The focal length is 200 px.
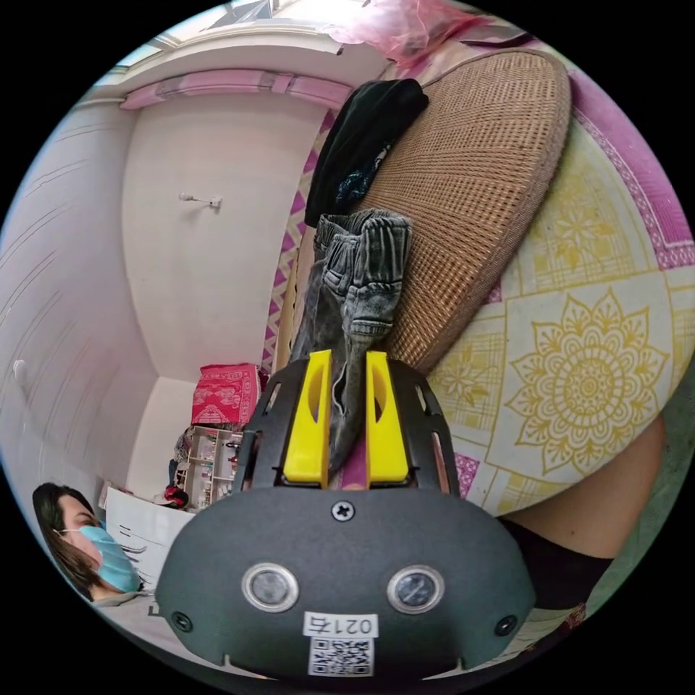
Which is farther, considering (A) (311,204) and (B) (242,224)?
(B) (242,224)

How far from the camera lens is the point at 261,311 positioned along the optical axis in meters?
3.338

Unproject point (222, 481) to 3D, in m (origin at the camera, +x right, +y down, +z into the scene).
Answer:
(-2.464, 2.452, 3.038)

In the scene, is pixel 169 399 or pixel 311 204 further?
pixel 169 399

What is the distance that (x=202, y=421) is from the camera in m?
3.273

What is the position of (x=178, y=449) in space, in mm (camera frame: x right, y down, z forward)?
(-3379, 1885, 2898)

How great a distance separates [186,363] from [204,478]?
8.369 ft

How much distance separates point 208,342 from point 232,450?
88.60 inches

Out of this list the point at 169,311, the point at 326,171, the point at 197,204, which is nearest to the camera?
the point at 326,171

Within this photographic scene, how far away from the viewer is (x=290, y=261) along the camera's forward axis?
2801 millimetres

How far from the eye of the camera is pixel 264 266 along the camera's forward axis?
9.178ft

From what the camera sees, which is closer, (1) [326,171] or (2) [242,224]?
(1) [326,171]

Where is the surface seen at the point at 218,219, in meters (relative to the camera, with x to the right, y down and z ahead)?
(-1.861, -1.906, 2.176)

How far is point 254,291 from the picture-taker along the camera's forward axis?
3.054m

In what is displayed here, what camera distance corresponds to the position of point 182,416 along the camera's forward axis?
3511mm

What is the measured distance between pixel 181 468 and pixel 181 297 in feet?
10.443

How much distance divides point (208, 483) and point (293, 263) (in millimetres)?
4276

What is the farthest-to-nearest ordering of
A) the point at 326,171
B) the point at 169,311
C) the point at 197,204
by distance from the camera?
1. the point at 169,311
2. the point at 197,204
3. the point at 326,171

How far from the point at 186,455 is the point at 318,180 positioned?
4.649 m

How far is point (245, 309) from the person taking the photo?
10.676ft

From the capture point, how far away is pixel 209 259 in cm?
253.2

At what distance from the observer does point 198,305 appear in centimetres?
299.9

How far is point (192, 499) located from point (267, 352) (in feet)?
11.028
